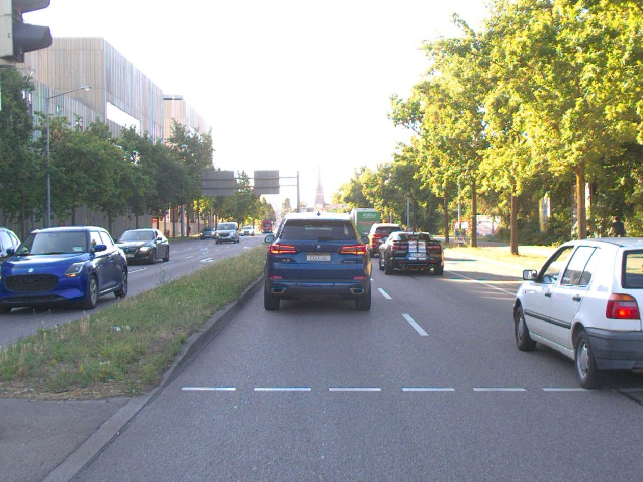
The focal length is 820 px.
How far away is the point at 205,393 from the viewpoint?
7.72m

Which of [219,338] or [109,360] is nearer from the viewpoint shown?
[109,360]

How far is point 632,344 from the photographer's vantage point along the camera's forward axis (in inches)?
275

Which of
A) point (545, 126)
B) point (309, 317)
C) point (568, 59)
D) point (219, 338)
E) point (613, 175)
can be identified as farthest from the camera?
point (613, 175)

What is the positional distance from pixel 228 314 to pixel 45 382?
5.82 meters

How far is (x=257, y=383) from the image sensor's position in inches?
322

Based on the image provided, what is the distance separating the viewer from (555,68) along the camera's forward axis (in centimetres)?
2510

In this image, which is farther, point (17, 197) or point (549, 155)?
point (17, 197)

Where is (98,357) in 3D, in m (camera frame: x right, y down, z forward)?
(-2.27, 1.14, 8.50)

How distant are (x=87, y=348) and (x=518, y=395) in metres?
4.55

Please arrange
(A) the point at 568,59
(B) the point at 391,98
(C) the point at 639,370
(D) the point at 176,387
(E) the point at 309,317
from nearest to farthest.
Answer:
(C) the point at 639,370, (D) the point at 176,387, (E) the point at 309,317, (A) the point at 568,59, (B) the point at 391,98

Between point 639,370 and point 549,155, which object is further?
point 549,155

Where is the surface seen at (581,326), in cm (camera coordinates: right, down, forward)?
(257, 80, 807)

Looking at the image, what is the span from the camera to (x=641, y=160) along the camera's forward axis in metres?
39.6

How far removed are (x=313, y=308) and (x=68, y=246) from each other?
18.2 ft

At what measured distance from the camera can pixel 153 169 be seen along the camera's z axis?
254ft

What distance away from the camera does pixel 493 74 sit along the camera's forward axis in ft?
88.4

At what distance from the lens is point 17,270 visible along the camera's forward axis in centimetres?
1430

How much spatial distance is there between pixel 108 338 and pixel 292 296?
16.3 feet

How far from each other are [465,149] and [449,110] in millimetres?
5906

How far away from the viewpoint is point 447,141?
4459 cm

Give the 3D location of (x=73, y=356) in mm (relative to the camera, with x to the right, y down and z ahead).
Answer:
(-2514, 1115, 8436)

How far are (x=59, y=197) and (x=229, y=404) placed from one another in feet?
167
